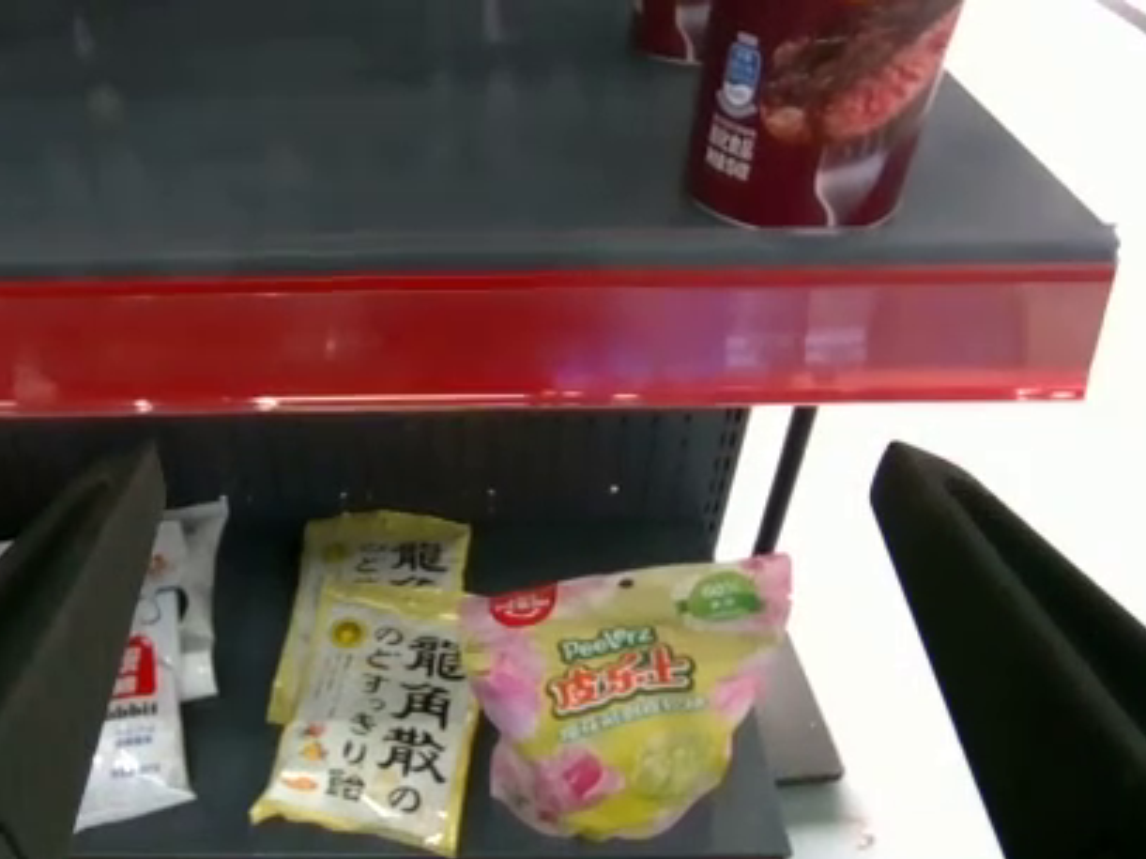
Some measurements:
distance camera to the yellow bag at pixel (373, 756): 0.610 meters
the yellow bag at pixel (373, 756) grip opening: 0.118 meters
